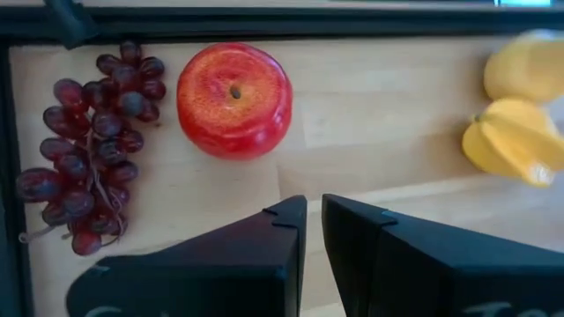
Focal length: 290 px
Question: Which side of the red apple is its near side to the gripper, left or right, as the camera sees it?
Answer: Right

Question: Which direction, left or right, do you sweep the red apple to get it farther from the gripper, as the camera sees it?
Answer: Left

